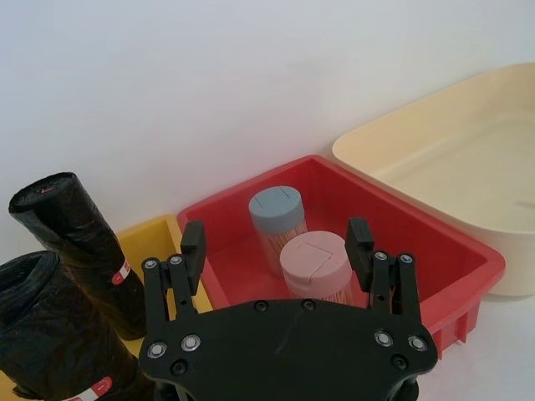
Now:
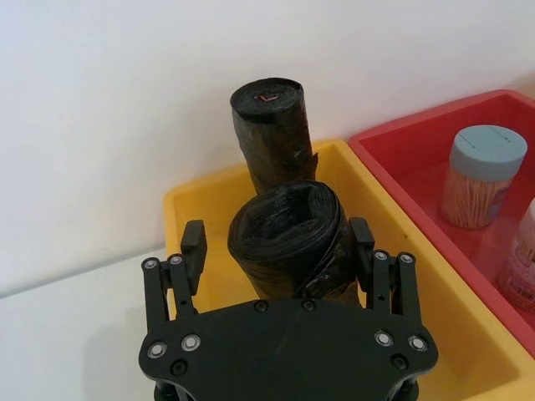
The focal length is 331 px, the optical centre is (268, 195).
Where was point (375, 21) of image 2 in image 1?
[184, 115]
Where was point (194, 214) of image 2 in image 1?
hidden
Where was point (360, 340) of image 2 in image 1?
on the gripper
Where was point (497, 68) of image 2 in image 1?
[314, 139]
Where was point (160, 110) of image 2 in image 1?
out of view
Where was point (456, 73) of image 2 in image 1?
[277, 146]
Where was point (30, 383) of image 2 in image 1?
out of view
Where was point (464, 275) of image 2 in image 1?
hidden
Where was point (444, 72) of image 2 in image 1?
[264, 147]
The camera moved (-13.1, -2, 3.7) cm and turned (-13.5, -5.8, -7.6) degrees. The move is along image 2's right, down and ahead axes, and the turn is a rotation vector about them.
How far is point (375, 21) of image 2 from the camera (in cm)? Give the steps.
Match in image 1: (184, 115)
Lens distortion: small
Corrected for the turn = (184, 115) rotated by (13.5, 5.8, 7.6) degrees = (230, 19)
Disparity in x = 230 - 375 = -145 px
Pixels from centre = 230 - 268 = -38 px
Depth = (focal length · move right - pixels from centre · move ahead) / disparity = (331 · (-13.1) - (-38) · 3.7) / (-145) = (-4336.1 - (-140.6)) / (-145) = -4195.5 / (-145) = 28.9 cm
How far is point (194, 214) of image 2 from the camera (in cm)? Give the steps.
Match in image 1: hidden, so can't triangulate
Depth ≈ 31.8 cm
